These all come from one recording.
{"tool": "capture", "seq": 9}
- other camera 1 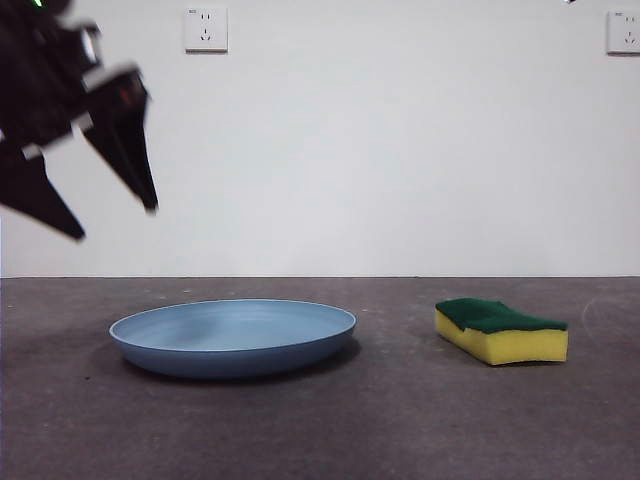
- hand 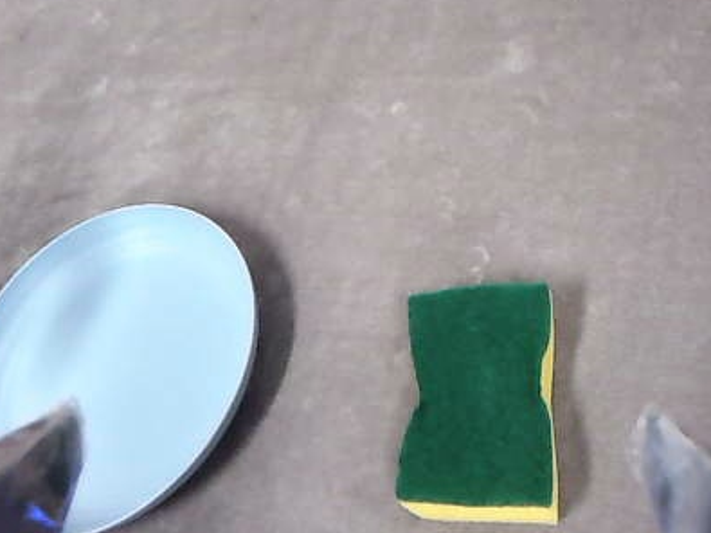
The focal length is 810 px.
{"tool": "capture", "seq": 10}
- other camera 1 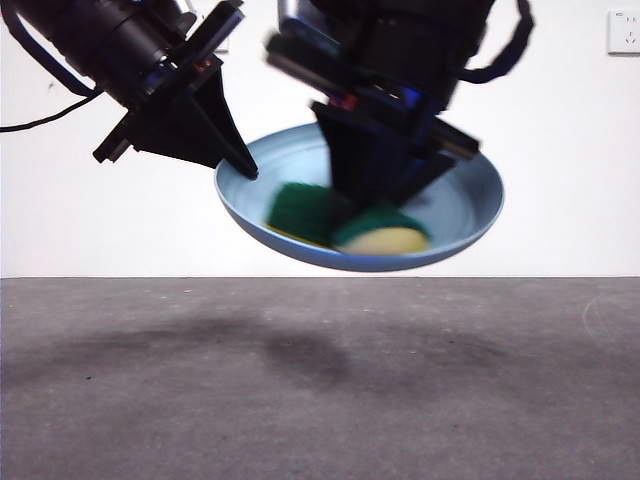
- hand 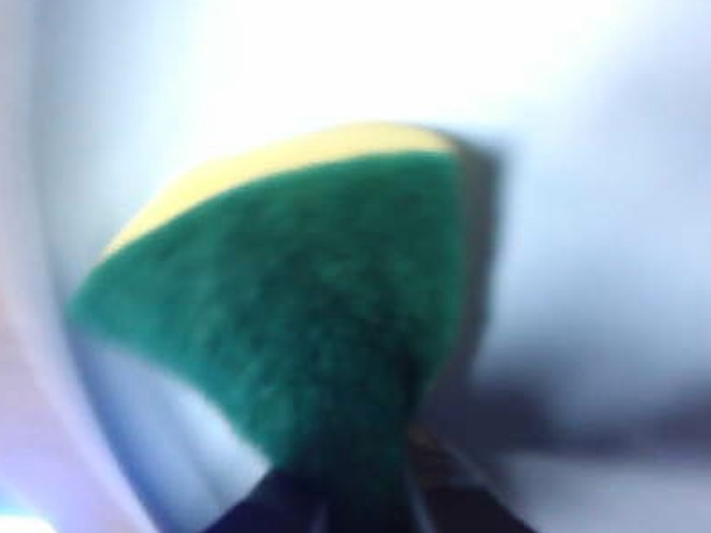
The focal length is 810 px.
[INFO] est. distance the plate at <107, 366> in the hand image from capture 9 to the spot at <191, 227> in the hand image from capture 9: 9.3 cm
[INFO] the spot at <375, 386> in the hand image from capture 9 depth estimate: 40.5 cm
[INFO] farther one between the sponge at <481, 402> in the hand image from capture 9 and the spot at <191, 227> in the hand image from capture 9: The spot at <191, 227> in the hand image from capture 9
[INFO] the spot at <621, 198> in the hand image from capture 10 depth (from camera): 14.9 cm
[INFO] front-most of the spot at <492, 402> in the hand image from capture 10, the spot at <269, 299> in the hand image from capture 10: The spot at <269, 299> in the hand image from capture 10
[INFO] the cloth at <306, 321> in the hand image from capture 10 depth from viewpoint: 13.7 cm
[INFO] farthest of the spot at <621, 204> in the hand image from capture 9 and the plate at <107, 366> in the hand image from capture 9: The plate at <107, 366> in the hand image from capture 9
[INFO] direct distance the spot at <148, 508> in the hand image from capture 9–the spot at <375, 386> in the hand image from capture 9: 12.7 cm
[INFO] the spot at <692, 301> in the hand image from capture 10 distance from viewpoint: 15.3 cm
